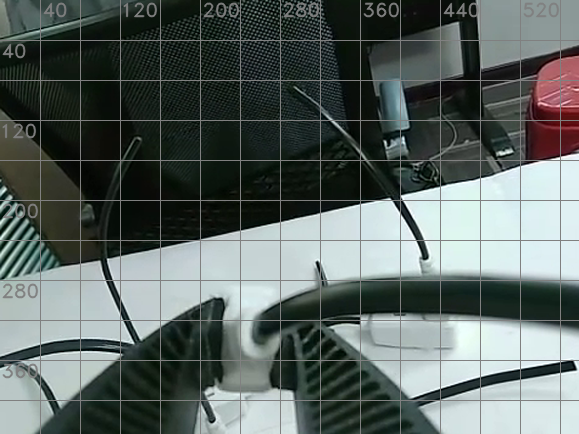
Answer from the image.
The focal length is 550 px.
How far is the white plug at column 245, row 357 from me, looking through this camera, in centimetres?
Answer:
12.3
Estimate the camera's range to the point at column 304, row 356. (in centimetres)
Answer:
11.6
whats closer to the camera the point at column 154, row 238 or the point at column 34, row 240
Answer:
point at column 154, row 238
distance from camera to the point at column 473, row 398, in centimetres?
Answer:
29.0
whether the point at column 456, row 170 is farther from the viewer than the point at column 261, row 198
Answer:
yes
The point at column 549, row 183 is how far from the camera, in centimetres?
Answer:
40.7
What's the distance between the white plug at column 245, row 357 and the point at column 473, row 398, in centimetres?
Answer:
20.8
